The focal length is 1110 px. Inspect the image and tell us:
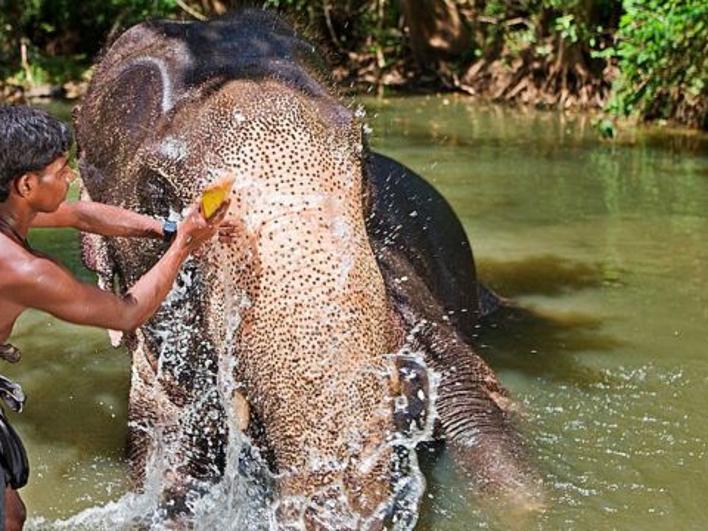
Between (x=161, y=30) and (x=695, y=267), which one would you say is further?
(x=695, y=267)

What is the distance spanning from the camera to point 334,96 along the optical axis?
3.08m

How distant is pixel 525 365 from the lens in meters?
5.00

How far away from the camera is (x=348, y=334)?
236 centimetres

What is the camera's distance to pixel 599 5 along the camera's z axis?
1448cm

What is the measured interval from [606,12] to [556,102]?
1449 mm

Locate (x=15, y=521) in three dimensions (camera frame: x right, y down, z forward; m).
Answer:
(-0.92, 0.69, 2.97)

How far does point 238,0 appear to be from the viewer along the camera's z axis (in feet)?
13.6

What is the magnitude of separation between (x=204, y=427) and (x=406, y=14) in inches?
608

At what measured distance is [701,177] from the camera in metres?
9.44

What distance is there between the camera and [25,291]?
2326 mm

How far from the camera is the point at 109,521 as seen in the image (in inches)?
134

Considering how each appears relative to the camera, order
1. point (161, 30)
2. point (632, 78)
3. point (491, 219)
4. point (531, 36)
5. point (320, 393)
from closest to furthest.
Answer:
point (320, 393) < point (161, 30) < point (491, 219) < point (632, 78) < point (531, 36)

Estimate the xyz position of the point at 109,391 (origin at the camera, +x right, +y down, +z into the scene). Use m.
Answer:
(-1.05, 0.54, 4.74)

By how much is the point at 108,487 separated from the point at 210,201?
1667 mm

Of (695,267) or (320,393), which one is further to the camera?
(695,267)

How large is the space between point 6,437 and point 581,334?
11.1 ft

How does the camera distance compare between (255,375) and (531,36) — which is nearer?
(255,375)

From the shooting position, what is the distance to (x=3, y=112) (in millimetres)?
2336

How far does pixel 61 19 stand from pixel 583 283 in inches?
750

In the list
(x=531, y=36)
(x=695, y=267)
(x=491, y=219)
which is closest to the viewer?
(x=695, y=267)

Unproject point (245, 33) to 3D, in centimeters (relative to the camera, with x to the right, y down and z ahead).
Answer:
(-32, -69, 328)

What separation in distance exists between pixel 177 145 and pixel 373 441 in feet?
3.15
